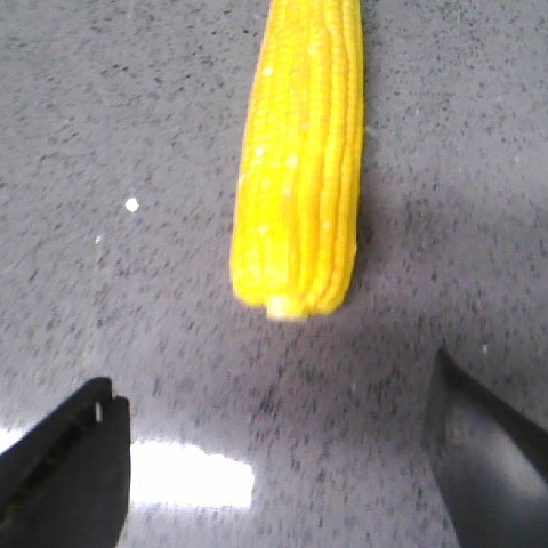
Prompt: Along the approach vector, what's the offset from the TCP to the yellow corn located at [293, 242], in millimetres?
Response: 106 millimetres.

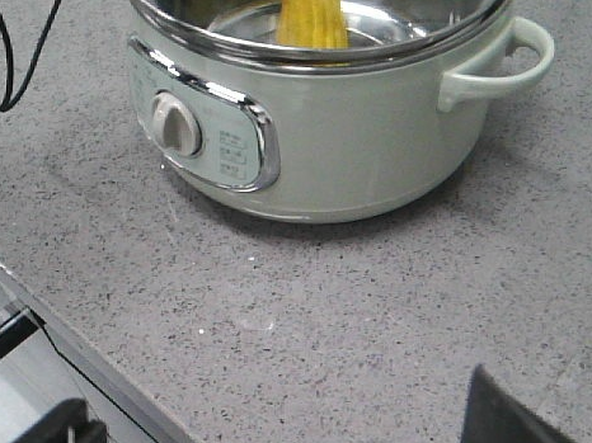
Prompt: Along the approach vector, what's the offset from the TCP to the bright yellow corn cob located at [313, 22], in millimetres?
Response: 344 millimetres.

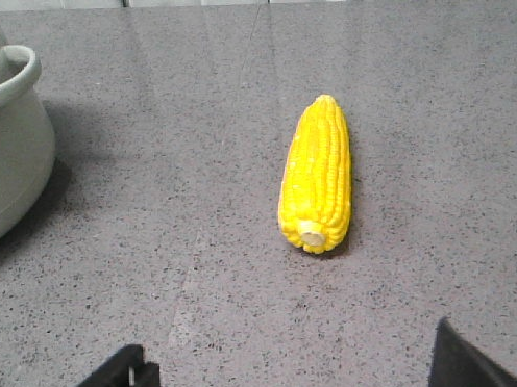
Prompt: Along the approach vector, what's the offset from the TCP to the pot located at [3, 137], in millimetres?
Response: 256 millimetres.

